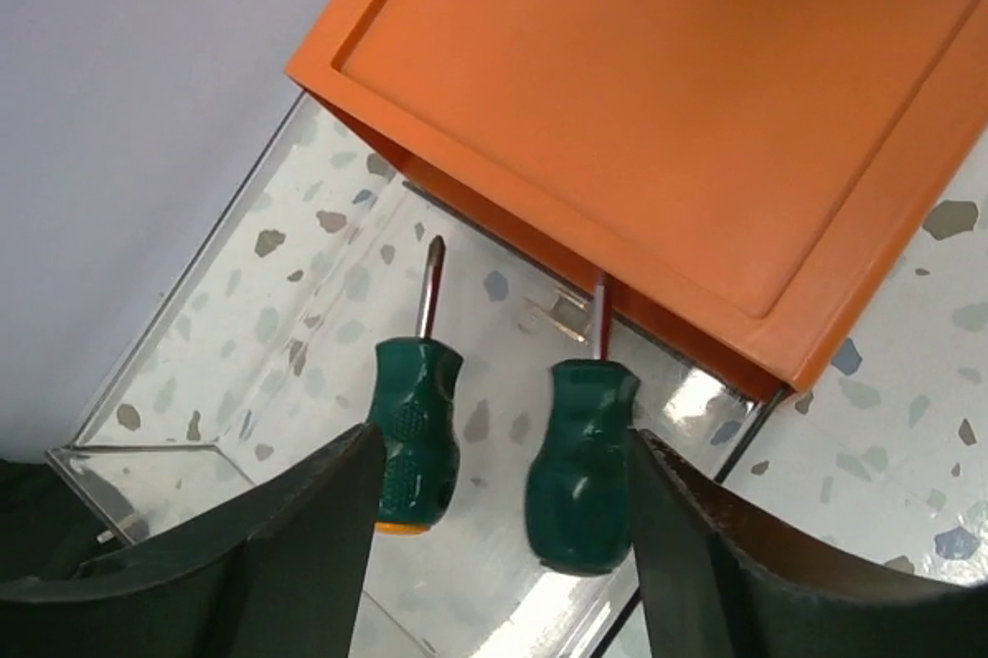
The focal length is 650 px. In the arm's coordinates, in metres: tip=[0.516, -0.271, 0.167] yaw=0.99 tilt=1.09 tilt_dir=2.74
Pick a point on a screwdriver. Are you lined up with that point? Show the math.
Screwdriver: pixel (413, 404)
Spot straight below the gripper: (548, 448)
Error right in the image ≈ -0.043 m
Error up in the image ≈ 0.014 m
Image right, in the arm's axes = (cos(yaw), sin(yaw)) = (cos(0.99), sin(0.99)) = (0.549, 0.836)
Image up, in the arm's axes = (-sin(yaw), cos(yaw)) = (-0.836, 0.549)
Move = error right × image right + error up × image up = -0.043 × (0.549, 0.836) + 0.014 × (-0.836, 0.549) = (-0.035, -0.028) m
Goal = tip + move = (0.516, -0.271) + (-0.035, -0.028) = (0.481, -0.299) m
Distance to move = √((-0.035)² + (-0.028)²) = 0.045 m
Lined up (within 0.02 m)? 0.045 ≥ 0.02, so no
